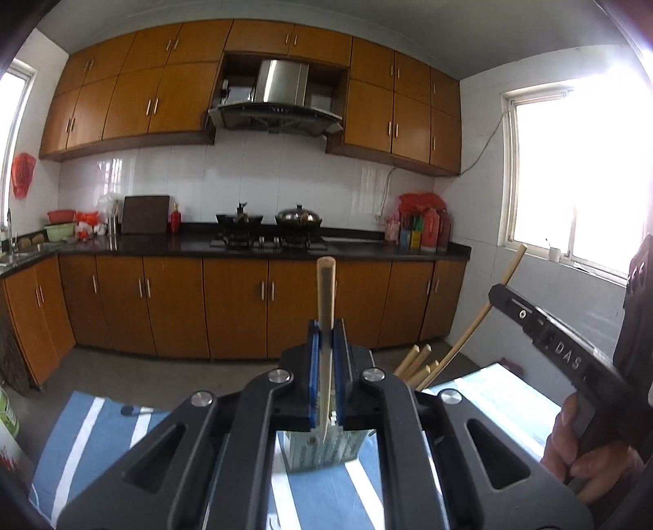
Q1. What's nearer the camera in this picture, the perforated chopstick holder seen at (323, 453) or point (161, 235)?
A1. perforated chopstick holder seen at (323, 453)

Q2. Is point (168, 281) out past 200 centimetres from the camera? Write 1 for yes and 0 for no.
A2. 0

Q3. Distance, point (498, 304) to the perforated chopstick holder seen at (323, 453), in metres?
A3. 0.339

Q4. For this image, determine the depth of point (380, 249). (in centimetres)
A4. 181.7

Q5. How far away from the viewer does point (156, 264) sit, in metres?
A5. 1.205

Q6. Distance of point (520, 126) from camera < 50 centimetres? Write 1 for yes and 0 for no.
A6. 0

